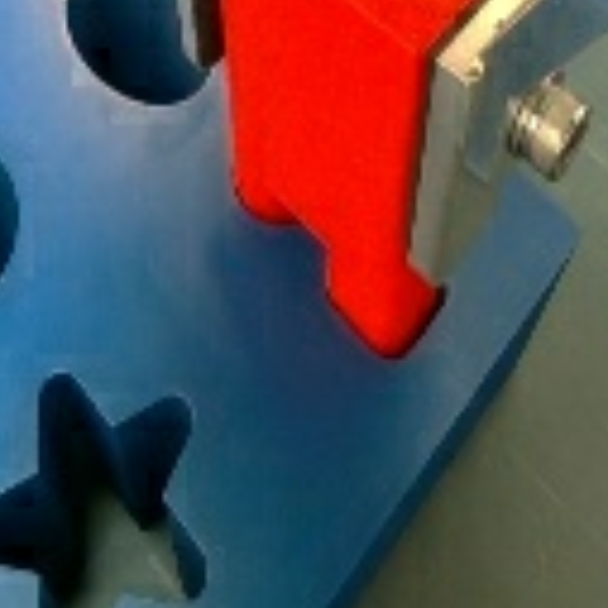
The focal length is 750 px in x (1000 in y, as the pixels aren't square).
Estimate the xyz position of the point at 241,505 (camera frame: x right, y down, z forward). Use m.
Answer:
(-0.012, 0.030, 0.149)

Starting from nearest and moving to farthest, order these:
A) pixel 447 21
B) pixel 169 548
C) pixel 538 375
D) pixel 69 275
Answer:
pixel 447 21 < pixel 69 275 < pixel 169 548 < pixel 538 375

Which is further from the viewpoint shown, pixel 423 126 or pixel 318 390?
pixel 318 390

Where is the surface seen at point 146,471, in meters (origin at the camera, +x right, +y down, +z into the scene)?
(-0.036, 0.028, 0.169)

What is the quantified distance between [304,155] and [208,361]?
4.2 cm

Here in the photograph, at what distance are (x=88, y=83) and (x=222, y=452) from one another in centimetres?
8.2

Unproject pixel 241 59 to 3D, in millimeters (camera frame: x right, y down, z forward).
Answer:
(-12, -34, 139)

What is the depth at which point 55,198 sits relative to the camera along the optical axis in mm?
173

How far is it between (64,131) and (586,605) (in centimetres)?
16.1

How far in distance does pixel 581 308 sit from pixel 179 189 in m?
0.130

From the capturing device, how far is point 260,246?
0.172 metres

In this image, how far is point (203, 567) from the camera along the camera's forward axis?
0.481ft

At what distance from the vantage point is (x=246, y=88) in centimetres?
14.2

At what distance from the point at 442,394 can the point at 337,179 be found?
4.8 centimetres

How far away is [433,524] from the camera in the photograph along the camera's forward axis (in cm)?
20.3

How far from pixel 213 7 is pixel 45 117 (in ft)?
0.205

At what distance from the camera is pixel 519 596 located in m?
0.197

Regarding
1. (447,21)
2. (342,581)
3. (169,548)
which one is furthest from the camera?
(169,548)

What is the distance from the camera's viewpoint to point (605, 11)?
0.101m

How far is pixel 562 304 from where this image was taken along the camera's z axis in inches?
9.15

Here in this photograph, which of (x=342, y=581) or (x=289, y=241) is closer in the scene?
(x=342, y=581)

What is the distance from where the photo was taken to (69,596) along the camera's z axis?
18.5cm

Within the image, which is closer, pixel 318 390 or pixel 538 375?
pixel 318 390
